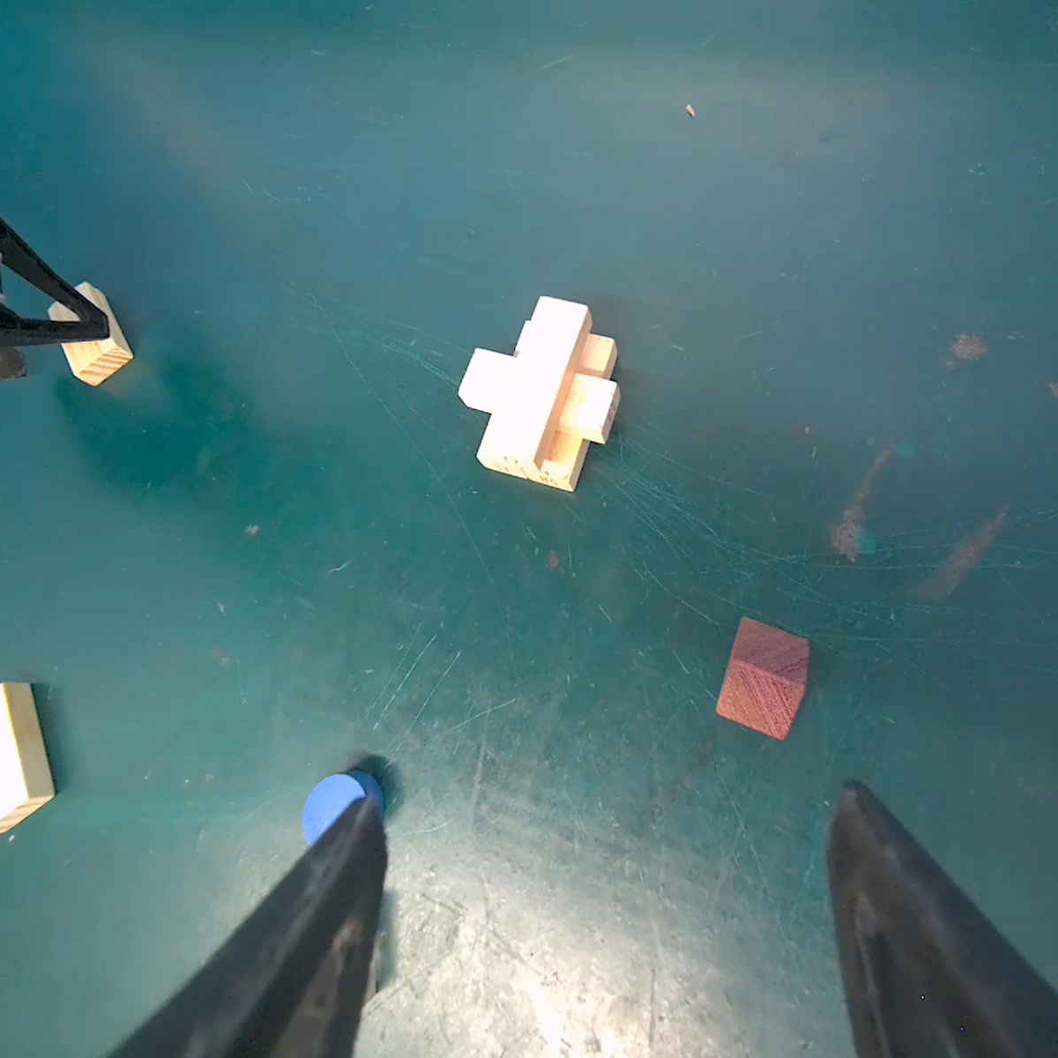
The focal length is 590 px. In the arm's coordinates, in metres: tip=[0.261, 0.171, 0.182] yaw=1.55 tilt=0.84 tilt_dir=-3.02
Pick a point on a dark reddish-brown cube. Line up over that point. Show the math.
Dark reddish-brown cube: pixel (763, 677)
Going straight down, the gripper lands at: (641, 762)
Offset right in the image ≈ 0.051 m
Offset up in the image ≈ 0.030 m
Image right, in the arm's axes = (cos(yaw), sin(yaw)) = (cos(1.55), sin(1.55)) = (0.021, 1.000)
Image up, in the arm's axes = (-sin(yaw), cos(yaw)) = (-1.000, 0.021)
Move = offset right × image right + offset up × image up = 0.051 × (0.021, 1.000) + 0.030 × (-1.000, 0.021) = (-0.029, 0.052) m
Goal = tip + move = (0.261, 0.171) + (-0.029, 0.052) = (0.232, 0.223) m
Distance to move = √((-0.029)² + 0.052²) = 0.060 m
Lined up to begin with (within 0.02 m)? 0.060 ≥ 0.02, so no
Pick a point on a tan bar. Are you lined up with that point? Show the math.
Tan bar: pixel (100, 353)
Going straight down, the gripper lands at: (641, 762)
Offset right in the image ≈ -0.312 m
Offset up in the image ≈ 0.210 m
Image right, in the arm's axes = (cos(yaw), sin(yaw)) = (cos(1.55), sin(1.55)) = (0.021, 1.000)
Image up, in the arm's axes = (-sin(yaw), cos(yaw)) = (-1.000, 0.021)
Move = offset right × image right + offset up × image up = -0.312 × (0.021, 1.000) + 0.210 × (-1.000, 0.021) = (-0.217, -0.308) m
Goal = tip + move = (0.261, 0.171) + (-0.217, -0.308) = (0.044, -0.137) m
Distance to move = √((-0.217)² + (-0.308)²) = 0.377 m
Lined up (within 0.02 m)? 0.377 ≥ 0.02, so no
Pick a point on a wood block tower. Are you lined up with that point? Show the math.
Wood block tower: pixel (545, 393)
Going straight down, the gripper lands at: (641, 762)
Offset right in the image ≈ -0.034 m
Offset up in the image ≈ 0.143 m
Image right, in the arm's axes = (cos(yaw), sin(yaw)) = (cos(1.55), sin(1.55)) = (0.021, 1.000)
Image up, in the arm's axes = (-sin(yaw), cos(yaw)) = (-1.000, 0.021)
Move = offset right × image right + offset up × image up = -0.034 × (0.021, 1.000) + 0.143 × (-1.000, 0.021) = (-0.144, -0.031) m
Goal = tip + move = (0.261, 0.171) + (-0.144, -0.031) = (0.117, 0.140) m
Distance to move = √((-0.144)² + (-0.031)²) = 0.147 m
Lined up (within 0.02 m)? 0.147 ≥ 0.02, so no
